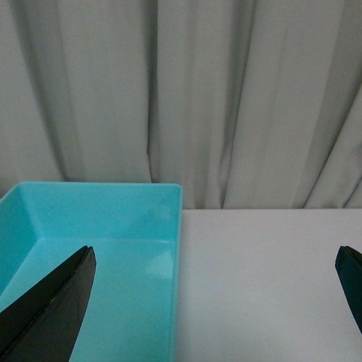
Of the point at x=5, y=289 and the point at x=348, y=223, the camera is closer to the point at x=5, y=289.
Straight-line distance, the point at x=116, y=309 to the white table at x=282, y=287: 220 mm.
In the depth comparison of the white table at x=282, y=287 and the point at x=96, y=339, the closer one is the point at x=96, y=339.
